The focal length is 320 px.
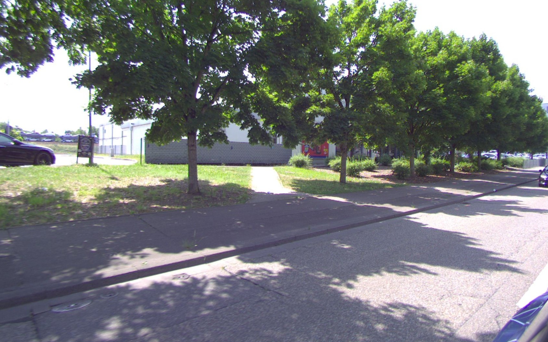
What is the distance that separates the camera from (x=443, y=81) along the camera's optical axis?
1900 cm

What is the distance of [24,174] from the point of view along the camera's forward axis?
10002 mm

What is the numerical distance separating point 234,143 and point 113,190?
12435mm

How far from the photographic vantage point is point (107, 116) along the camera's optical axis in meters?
10.8

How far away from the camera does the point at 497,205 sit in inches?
453

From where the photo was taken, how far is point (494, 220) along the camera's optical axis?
8686 mm

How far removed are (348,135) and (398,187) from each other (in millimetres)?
3213

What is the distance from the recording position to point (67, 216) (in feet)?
21.1

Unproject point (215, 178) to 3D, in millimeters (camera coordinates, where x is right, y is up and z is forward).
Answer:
(-2455, -313, 13537)

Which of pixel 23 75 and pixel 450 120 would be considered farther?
pixel 450 120

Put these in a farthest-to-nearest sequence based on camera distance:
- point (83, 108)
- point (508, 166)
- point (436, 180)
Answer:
1. point (508, 166)
2. point (436, 180)
3. point (83, 108)

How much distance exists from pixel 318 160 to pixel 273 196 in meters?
17.3

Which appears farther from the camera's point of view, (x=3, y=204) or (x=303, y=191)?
(x=303, y=191)

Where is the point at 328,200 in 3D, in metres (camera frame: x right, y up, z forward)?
(1.73, -0.90, 10.51)

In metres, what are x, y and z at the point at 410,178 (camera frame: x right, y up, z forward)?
(8.03, -0.40, 19.42)

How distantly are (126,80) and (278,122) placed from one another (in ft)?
17.3

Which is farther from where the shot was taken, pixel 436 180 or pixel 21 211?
pixel 436 180

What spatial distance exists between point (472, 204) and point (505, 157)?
111ft

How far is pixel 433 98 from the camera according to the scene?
17.4m

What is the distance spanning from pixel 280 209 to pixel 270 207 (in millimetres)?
367

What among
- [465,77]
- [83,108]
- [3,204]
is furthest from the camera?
[465,77]

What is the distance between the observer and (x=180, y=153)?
62.6 ft

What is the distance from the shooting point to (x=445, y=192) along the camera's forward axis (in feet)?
46.6
